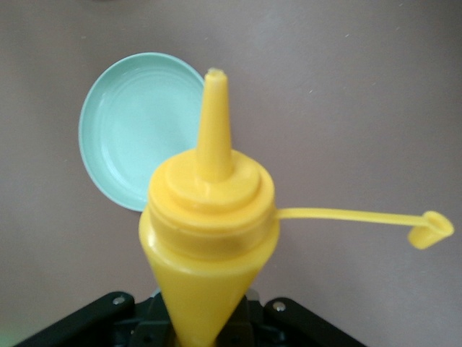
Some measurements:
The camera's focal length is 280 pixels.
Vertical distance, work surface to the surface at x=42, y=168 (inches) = 0.0
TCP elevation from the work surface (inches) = 7.4
